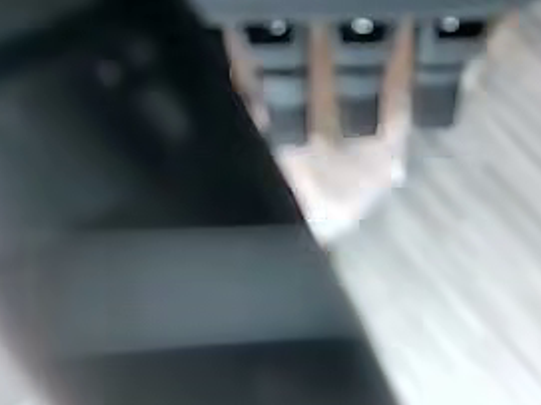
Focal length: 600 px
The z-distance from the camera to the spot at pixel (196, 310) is 0.081m.
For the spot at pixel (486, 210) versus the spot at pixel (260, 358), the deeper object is the spot at pixel (486, 210).
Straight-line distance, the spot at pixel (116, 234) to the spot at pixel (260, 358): 0.025m.
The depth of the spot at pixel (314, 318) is 0.087m.
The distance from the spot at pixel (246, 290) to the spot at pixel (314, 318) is 0.012m.
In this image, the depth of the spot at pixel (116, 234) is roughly 0.079m.
